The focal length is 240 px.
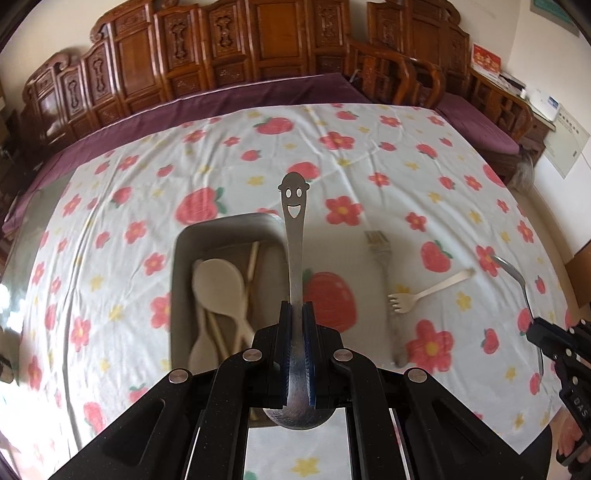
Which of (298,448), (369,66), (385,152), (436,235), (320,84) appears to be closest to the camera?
(298,448)

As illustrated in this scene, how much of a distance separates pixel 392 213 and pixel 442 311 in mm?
154

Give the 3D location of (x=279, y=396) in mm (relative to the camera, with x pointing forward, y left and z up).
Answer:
(64, 5, -50)

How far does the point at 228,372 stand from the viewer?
0.07 metres

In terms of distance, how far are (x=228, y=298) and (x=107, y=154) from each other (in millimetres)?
579

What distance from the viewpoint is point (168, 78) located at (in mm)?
838

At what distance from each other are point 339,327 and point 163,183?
0.37 meters

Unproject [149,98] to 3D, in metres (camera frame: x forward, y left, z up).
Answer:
(0.881, 0.731, 0.720)

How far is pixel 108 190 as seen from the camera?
0.38m

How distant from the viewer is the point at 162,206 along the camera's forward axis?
343mm

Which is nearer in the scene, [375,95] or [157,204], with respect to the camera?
[157,204]

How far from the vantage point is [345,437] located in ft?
0.56

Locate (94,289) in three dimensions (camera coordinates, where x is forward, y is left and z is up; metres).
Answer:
(0.259, 0.305, -0.070)

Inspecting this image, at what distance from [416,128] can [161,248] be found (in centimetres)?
58.2

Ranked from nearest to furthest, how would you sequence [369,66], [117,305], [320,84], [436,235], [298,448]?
1. [298,448]
2. [117,305]
3. [436,235]
4. [369,66]
5. [320,84]

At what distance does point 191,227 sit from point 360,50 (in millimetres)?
1014

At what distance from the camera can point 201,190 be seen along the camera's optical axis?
1.173ft

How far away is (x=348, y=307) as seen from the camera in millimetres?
250

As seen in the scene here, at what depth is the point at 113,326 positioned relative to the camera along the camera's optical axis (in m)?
0.23

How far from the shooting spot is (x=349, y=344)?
0.23m

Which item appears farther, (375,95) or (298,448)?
(375,95)

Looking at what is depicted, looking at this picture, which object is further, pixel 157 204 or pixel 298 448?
pixel 157 204

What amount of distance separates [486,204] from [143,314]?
584 mm
